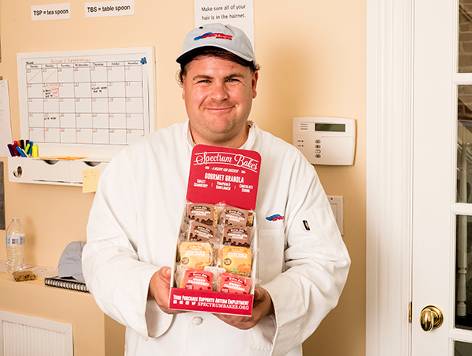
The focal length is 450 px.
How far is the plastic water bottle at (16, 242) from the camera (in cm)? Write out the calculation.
Opposite edges: (14, 217), (16, 271)
True size across the line of sight ≈ 25.4 cm
Size in pixels = √((16 - 14)² + (271 - 217)²) = 54 px
Distance from the camera = focal length · true size / size in pixels = 450 · 25.4 / 54 = 211.7 cm
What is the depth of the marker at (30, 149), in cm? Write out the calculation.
Opposite edges: (31, 141), (28, 155)
True size across the line of sight ≈ 6.5 cm
Size in pixels = √((31 - 28)² + (155 - 141)²) = 14 px
Distance from the camera = focal length · true size / size in pixels = 450 · 6.5 / 14 = 208.9 cm
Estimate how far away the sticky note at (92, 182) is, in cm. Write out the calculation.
Opposite edges: (91, 168), (90, 192)
True size across the line of sight ≈ 10.0 cm
Size in pixels = √((91 - 90)² + (192 - 168)²) = 24 px
Distance from the camera = focal length · true size / size in pixels = 450 · 10.0 / 24 = 187.5 cm
